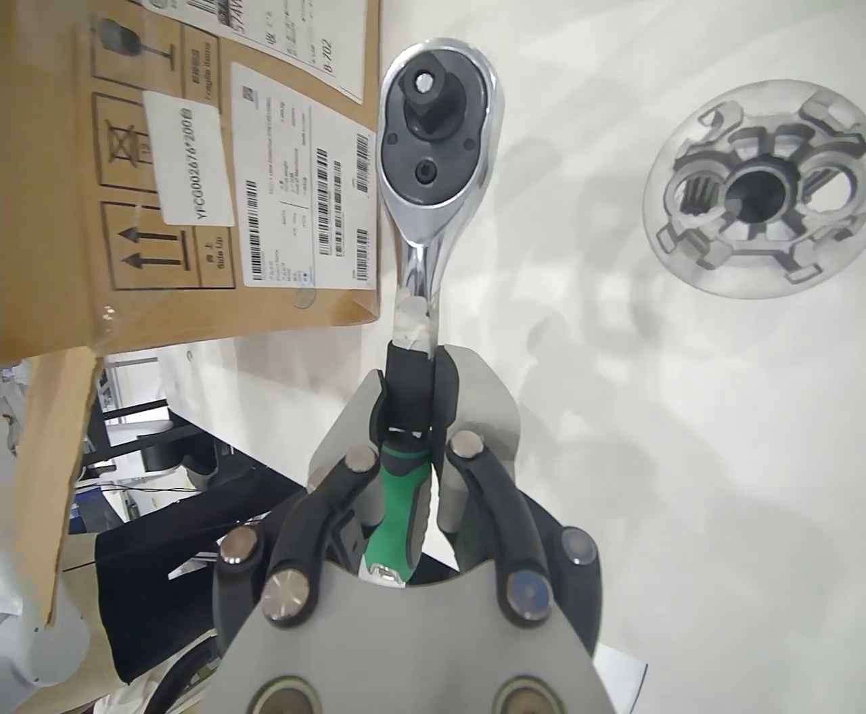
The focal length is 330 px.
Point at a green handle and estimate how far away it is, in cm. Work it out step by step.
Pixel: (395, 543)
Endpoints: (391, 571), (412, 436)
Size in the image = √((412 − 391)² + (571 − 436)²) = 137 px
Real size ≈ 4.7 cm
Distance from the camera = focal length × real size / size in the image = 330 × 4.7 / 137 = 11.3 cm
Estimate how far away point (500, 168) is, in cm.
17.3
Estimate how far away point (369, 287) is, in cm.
22.8
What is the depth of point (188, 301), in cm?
14.3
